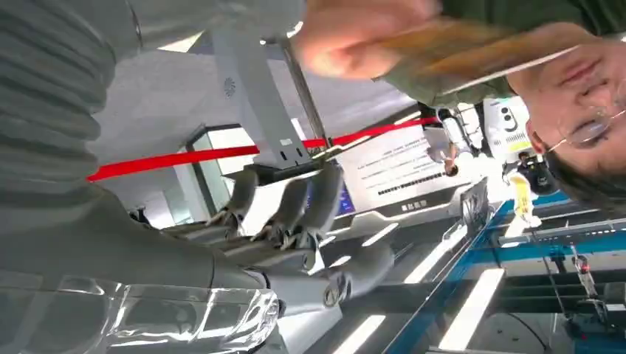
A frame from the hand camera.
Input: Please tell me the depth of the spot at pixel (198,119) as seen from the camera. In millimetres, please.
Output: 3349 millimetres
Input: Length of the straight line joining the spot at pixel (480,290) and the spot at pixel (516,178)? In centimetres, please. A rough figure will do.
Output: 187 centimetres
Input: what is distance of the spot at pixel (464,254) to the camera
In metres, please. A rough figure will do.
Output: 4.04 metres
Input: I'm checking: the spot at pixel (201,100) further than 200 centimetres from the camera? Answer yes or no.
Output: yes
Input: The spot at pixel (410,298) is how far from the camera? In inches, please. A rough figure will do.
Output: 147 inches
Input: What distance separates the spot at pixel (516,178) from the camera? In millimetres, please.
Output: 1769 millimetres
